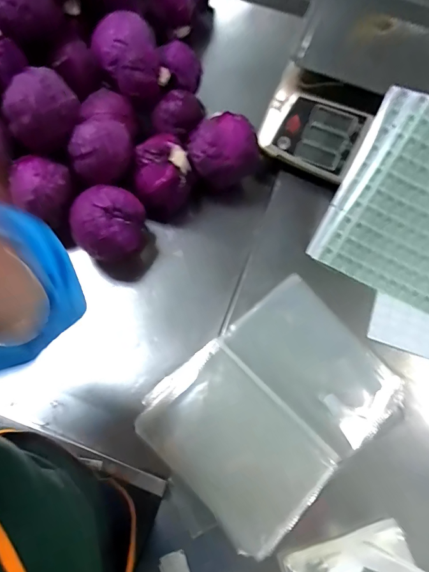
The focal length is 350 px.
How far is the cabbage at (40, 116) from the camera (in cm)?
54.5
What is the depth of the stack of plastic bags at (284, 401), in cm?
54.1
